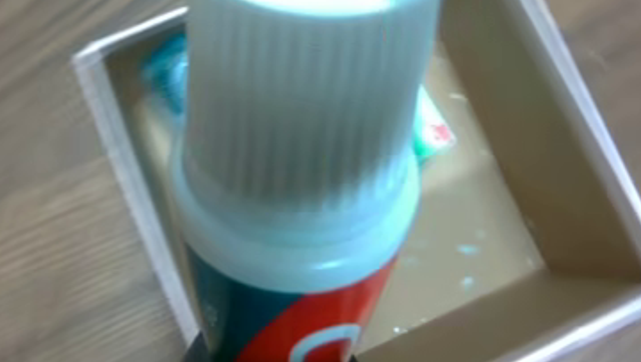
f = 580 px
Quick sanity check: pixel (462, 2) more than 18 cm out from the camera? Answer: Yes.
